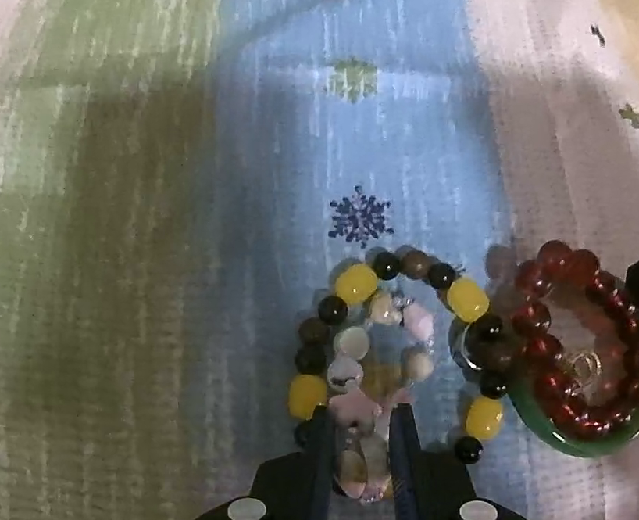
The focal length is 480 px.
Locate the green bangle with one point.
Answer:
(587, 449)

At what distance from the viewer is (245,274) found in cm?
15.7

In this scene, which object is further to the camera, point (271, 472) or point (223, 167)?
point (223, 167)

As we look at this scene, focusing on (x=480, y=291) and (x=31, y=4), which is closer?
(x=480, y=291)

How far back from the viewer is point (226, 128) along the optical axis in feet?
0.57

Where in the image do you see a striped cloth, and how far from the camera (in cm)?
(164, 118), 17.2 cm

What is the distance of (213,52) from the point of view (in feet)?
0.60

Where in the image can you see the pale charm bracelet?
(357,407)

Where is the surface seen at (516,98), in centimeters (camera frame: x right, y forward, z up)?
(8.5, 19.2, 7.4)

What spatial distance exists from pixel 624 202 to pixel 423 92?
0.10m

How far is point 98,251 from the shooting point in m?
0.15

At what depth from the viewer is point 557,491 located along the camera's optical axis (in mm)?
143

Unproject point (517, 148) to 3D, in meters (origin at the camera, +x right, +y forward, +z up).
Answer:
(0.081, 0.184, 0.047)

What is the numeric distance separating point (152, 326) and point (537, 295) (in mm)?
126

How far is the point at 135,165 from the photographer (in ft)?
0.54

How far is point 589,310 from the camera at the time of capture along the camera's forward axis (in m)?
0.17

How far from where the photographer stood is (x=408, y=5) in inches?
7.95

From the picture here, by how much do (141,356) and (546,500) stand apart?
14.8 centimetres

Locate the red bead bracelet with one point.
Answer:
(576,329)

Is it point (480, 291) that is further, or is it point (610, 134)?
point (610, 134)

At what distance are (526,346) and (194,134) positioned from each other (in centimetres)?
13.9
